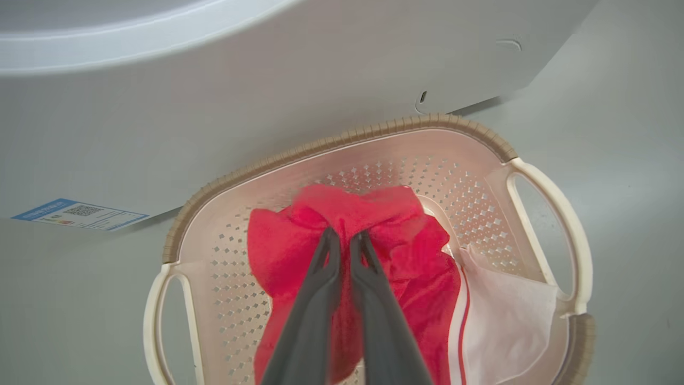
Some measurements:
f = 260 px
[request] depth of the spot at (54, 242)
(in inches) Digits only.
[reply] 11.3
